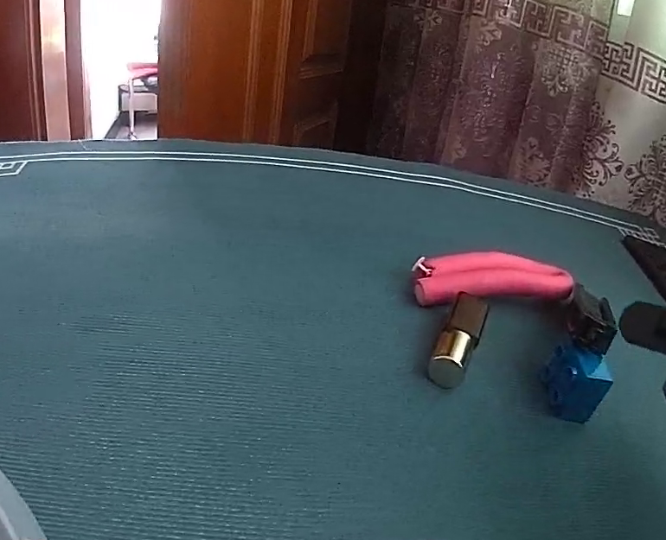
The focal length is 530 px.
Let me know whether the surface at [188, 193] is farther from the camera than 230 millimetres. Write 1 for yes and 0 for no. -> 1
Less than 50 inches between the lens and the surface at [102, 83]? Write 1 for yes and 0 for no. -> 0
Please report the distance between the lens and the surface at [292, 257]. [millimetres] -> It's 323 millimetres away.
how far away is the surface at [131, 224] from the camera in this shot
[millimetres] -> Its depth is about 328 millimetres.
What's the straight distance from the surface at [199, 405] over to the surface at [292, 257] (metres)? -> About 0.133 metres, straight-line.
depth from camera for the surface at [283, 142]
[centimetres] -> 74.7 centimetres, roughly.
